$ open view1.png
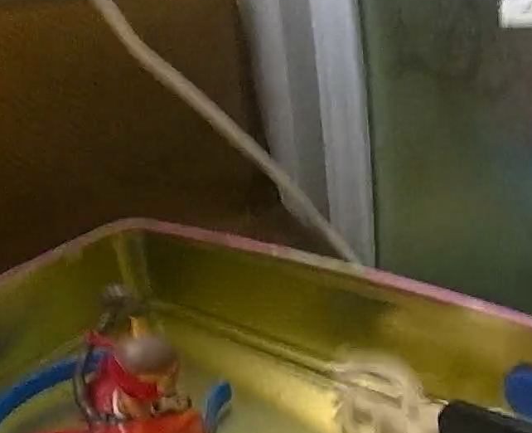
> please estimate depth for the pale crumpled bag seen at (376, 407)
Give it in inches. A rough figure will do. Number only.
10
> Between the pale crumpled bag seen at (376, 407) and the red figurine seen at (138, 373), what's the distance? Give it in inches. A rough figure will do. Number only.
4
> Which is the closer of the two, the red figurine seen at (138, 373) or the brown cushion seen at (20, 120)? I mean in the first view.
red figurine
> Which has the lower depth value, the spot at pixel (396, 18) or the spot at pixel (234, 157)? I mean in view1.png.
spot at pixel (396, 18)
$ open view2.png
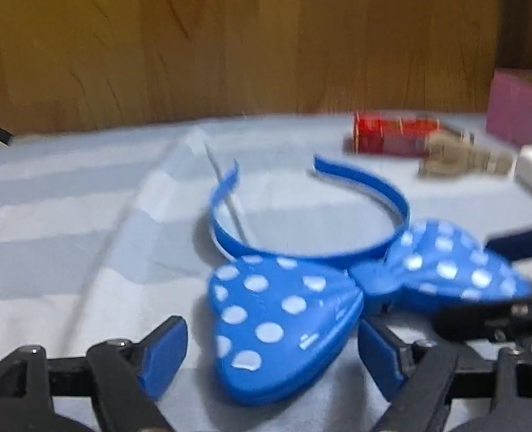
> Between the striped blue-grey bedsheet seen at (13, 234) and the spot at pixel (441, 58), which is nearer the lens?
striped blue-grey bedsheet seen at (13, 234)
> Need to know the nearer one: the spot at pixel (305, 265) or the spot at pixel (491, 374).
spot at pixel (491, 374)
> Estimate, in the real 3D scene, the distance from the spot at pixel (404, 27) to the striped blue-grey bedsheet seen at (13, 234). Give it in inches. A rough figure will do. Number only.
20
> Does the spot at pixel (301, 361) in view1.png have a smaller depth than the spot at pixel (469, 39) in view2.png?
Yes.
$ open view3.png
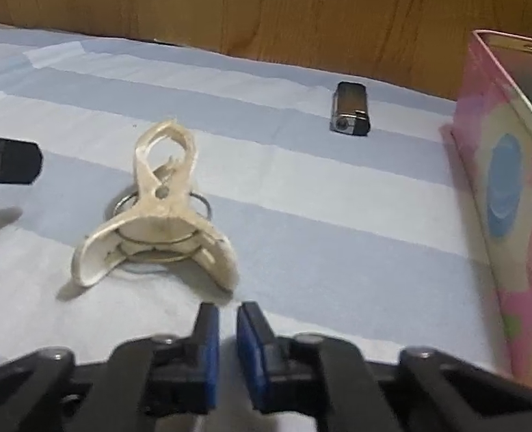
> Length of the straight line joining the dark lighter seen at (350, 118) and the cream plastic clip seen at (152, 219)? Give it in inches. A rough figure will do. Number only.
7
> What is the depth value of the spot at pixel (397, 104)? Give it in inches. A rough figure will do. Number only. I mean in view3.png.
14
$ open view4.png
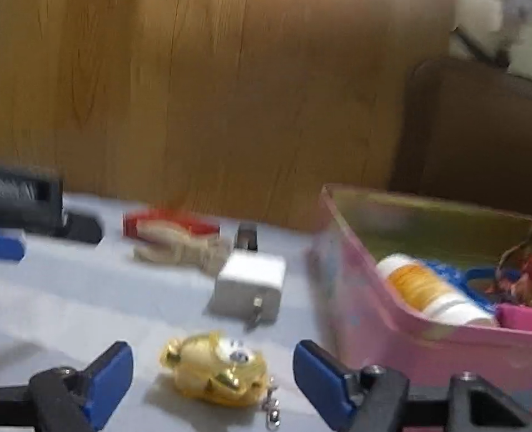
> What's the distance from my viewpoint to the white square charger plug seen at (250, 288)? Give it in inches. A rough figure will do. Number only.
11
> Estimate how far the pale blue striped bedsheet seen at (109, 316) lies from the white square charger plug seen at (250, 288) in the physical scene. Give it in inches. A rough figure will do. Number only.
4
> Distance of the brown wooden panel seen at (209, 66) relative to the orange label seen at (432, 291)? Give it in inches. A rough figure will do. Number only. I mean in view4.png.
15
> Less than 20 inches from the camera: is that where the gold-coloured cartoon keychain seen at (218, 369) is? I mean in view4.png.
Yes.
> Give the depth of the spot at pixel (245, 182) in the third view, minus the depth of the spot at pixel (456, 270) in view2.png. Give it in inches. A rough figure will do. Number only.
3
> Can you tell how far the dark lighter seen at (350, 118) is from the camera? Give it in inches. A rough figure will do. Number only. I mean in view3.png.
12
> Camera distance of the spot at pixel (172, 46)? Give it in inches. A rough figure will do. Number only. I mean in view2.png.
17
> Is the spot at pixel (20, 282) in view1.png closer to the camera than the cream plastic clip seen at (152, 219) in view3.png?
No.
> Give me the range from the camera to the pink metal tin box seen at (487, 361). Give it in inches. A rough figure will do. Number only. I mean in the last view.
6
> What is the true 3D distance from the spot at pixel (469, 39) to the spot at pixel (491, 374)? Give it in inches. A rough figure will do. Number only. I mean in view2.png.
23
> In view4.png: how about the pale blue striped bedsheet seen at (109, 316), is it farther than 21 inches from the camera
No.
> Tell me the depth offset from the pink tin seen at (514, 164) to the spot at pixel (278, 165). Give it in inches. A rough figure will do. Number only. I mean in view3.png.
3
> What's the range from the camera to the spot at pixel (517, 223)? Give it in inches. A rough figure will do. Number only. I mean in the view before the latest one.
7
